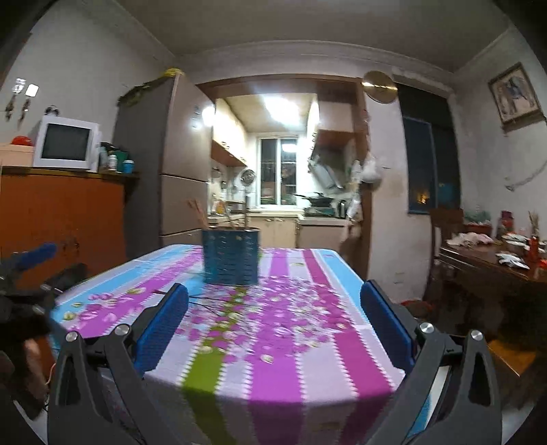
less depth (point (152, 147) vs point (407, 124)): point (152, 147)
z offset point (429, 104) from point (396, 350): 143.7 cm
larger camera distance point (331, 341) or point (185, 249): point (185, 249)
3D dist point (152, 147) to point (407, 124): 213.3 cm
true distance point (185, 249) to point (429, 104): 259.2 cm
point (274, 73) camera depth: 154.4 cm
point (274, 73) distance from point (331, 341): 202.2 cm
